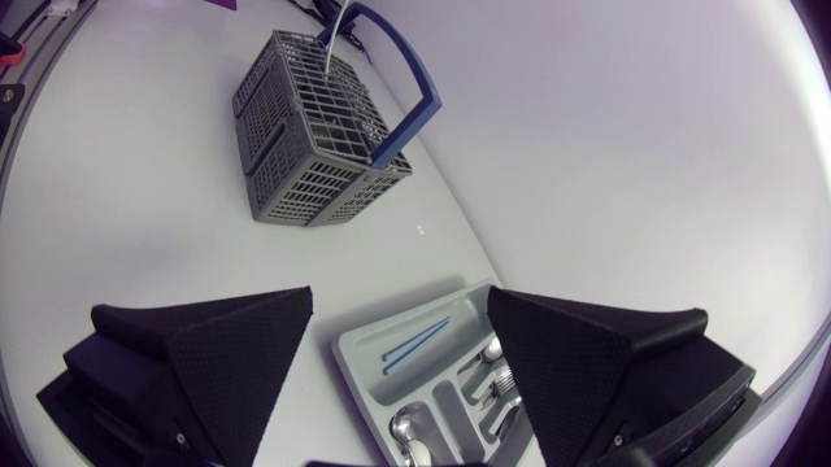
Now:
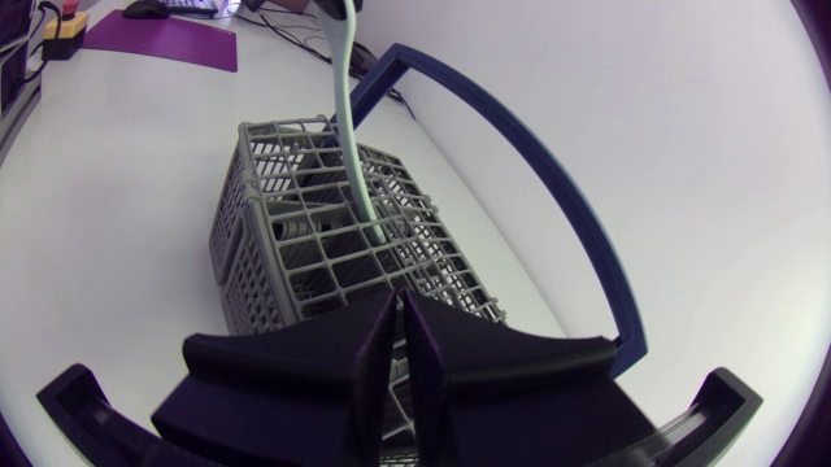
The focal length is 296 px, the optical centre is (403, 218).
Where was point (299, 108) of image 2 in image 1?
hidden
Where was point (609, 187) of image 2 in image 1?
[523, 123]
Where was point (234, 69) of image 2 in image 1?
[234, 8]
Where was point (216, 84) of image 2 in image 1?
[222, 18]
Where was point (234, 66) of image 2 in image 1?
[234, 6]
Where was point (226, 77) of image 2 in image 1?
[229, 13]
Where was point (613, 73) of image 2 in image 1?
[540, 37]
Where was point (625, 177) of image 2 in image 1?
[538, 116]
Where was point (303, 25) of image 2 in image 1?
out of view
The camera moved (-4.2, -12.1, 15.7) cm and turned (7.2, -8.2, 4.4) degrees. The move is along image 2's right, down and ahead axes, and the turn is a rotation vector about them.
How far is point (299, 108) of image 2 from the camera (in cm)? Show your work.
In image 1: hidden, so can't triangulate
Depth ≈ 47.3 cm
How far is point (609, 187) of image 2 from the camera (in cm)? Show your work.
In image 1: (523, 123)
Lens distortion: too large to triangulate
Depth ≈ 51.0 cm
